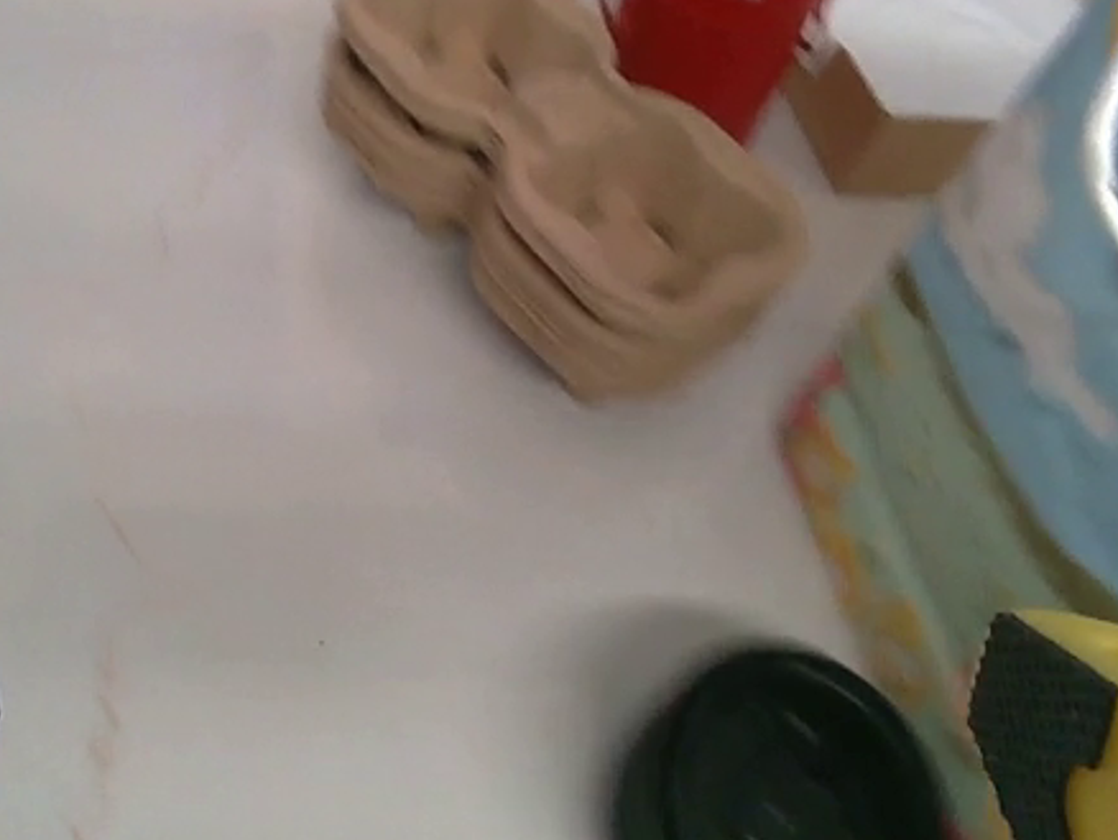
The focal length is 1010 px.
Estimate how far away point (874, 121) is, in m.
0.49
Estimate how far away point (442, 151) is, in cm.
39.8
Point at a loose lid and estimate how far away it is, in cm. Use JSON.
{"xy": [769, 805], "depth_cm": 28.9}
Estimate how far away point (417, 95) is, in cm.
38.2
